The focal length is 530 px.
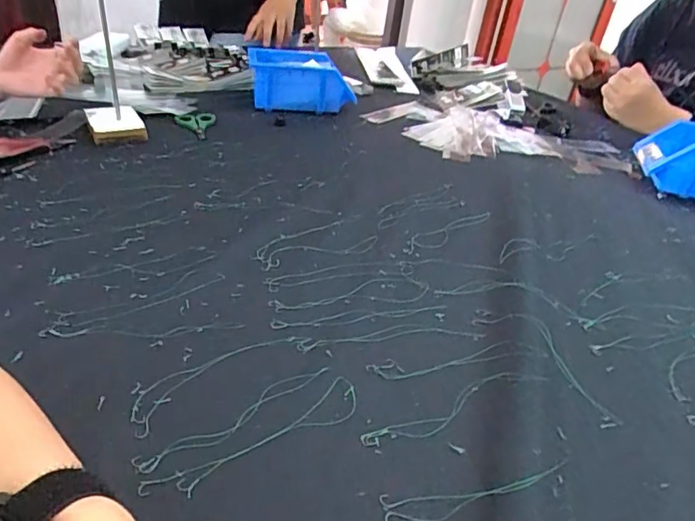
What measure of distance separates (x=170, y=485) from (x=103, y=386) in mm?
91

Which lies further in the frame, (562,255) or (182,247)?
(562,255)

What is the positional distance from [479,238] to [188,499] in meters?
0.41

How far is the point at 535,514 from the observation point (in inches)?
12.20

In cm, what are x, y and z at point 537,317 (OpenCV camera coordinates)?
(16.1, 4.9, 46.7)

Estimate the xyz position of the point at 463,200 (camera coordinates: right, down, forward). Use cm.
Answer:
(14.3, -7.4, 67.5)

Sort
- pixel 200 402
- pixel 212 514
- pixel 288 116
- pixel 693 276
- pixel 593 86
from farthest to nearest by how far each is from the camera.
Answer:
1. pixel 593 86
2. pixel 288 116
3. pixel 693 276
4. pixel 200 402
5. pixel 212 514

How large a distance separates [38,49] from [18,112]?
10.7 cm

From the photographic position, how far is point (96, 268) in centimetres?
46.0

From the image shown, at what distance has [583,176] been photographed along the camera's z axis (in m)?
0.81

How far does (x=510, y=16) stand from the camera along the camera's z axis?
244.9 cm

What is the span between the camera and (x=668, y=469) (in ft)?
1.20

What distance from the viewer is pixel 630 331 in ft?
1.62

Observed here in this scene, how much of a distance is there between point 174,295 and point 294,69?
0.55 m

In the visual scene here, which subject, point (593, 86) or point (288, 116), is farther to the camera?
point (593, 86)

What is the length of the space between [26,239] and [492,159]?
2.091ft

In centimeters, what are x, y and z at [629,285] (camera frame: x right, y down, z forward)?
(28.2, 2.6, 55.6)

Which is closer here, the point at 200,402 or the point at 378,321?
the point at 200,402

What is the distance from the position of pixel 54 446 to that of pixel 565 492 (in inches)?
11.21

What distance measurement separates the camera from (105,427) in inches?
12.74

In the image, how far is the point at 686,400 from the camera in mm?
424

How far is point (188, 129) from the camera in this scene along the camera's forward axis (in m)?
0.77

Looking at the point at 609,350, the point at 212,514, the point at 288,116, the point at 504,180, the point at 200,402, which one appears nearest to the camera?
the point at 212,514
